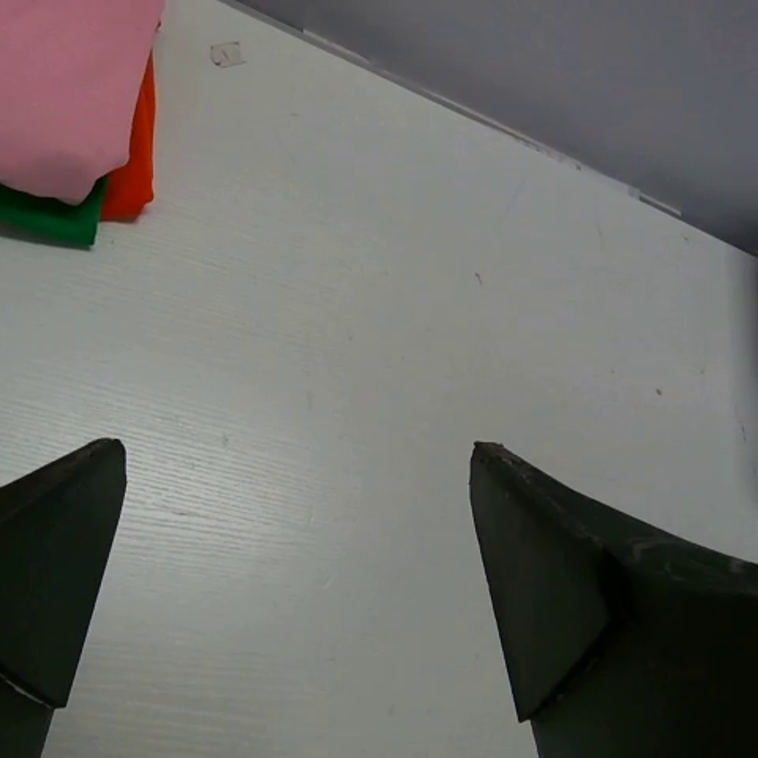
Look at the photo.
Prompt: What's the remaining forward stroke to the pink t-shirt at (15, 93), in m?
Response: 0.240

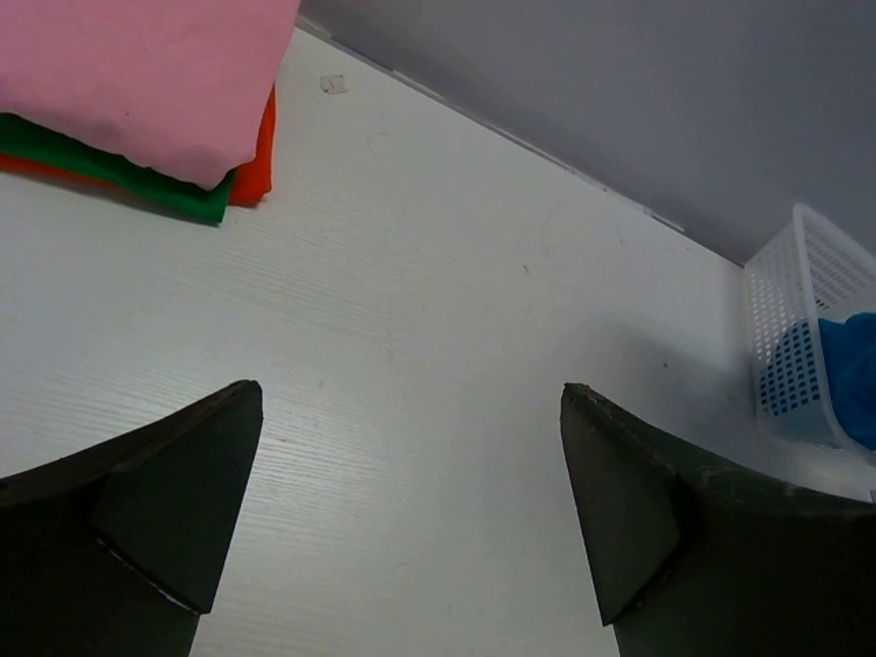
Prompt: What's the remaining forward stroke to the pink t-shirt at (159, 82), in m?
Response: 0.273

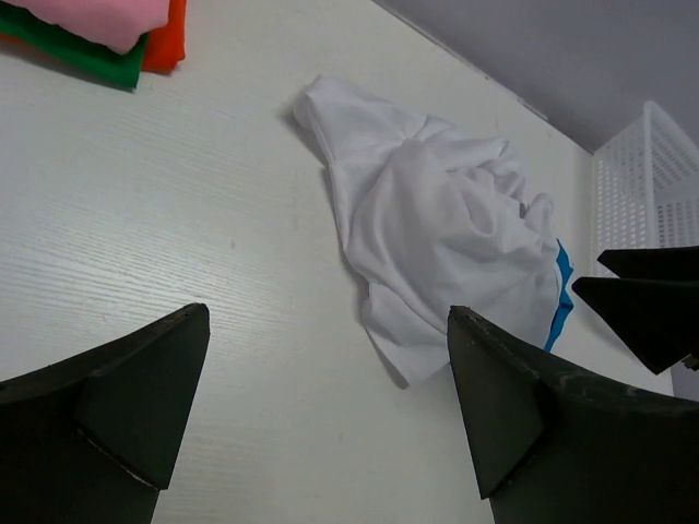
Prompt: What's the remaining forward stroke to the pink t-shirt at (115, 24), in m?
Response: 0.234

